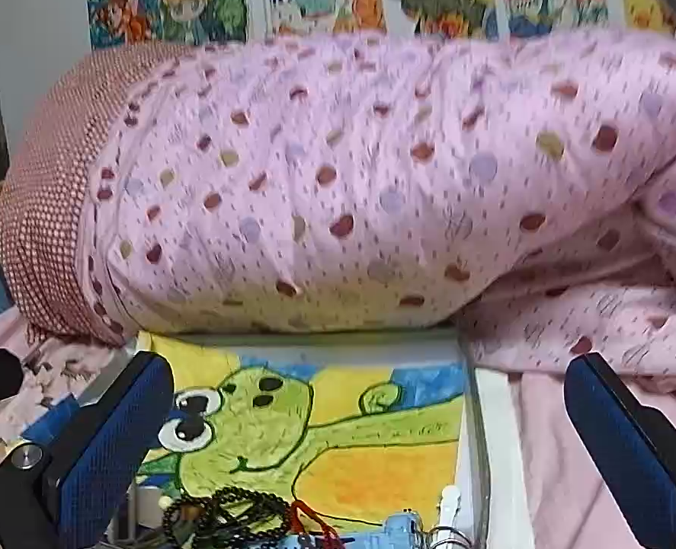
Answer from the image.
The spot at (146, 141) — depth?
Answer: 46.6 centimeters, roughly.
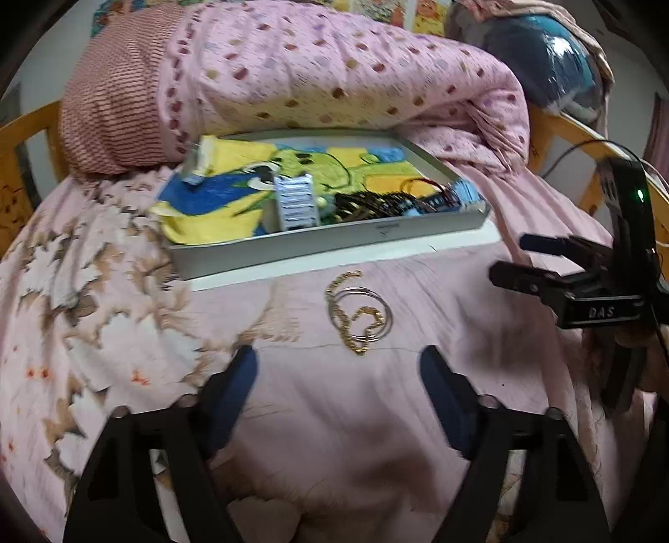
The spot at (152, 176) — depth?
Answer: 29.8 centimeters, roughly.
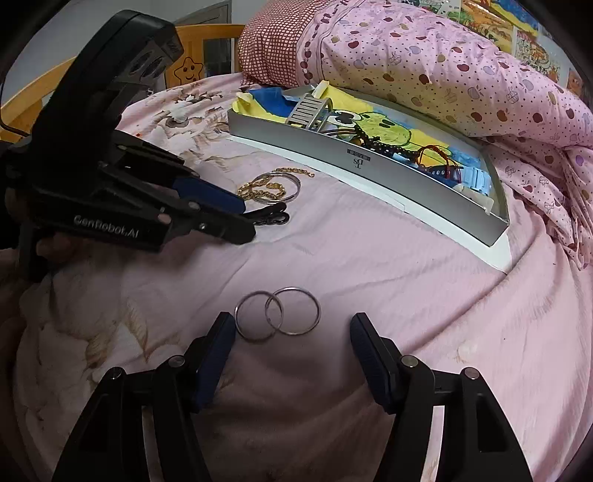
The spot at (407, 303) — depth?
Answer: 12.2 centimeters, roughly.
